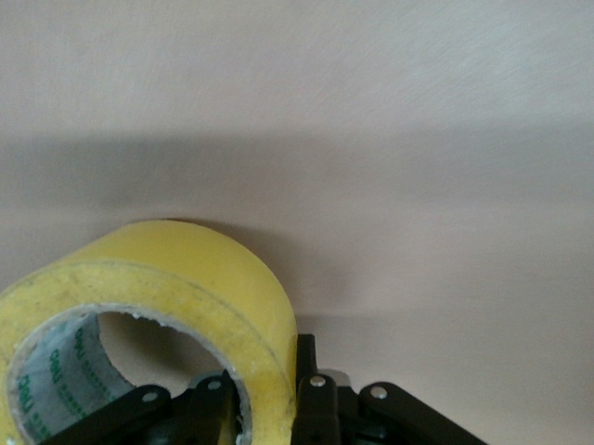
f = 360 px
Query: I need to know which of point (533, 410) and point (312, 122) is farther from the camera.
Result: point (533, 410)
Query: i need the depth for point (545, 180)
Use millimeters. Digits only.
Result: 139
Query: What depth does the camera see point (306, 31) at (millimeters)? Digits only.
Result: 127
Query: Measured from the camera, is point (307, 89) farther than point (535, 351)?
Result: No
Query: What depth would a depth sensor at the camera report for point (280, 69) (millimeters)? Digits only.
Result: 131
